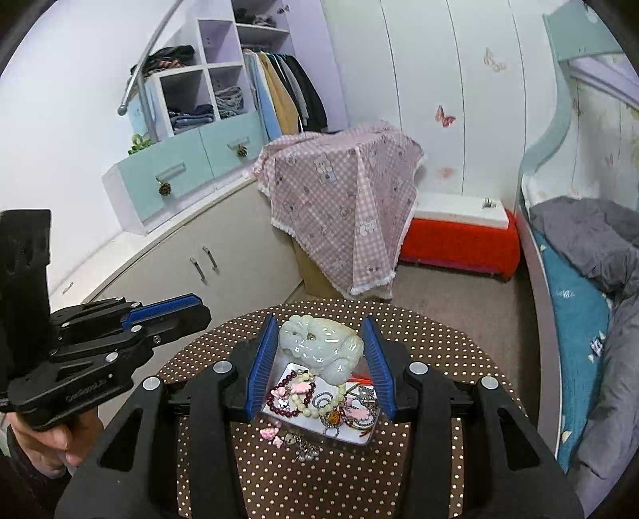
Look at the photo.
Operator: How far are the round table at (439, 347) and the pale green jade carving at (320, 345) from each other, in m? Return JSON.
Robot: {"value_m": 0.250}
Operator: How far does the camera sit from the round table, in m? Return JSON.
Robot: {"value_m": 0.286}
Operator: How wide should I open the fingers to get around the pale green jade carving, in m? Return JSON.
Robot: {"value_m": 0.027}
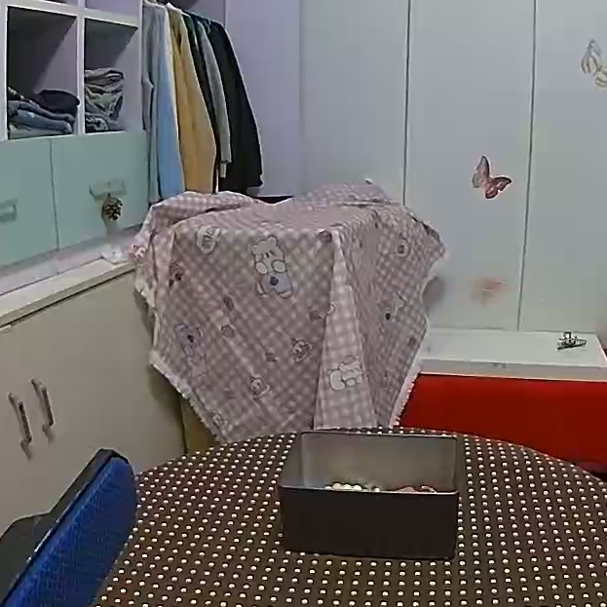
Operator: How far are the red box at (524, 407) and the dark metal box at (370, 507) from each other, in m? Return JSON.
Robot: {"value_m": 1.288}
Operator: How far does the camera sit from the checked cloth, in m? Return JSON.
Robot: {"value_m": 1.294}
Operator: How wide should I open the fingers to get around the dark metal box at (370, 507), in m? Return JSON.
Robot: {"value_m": 0.140}
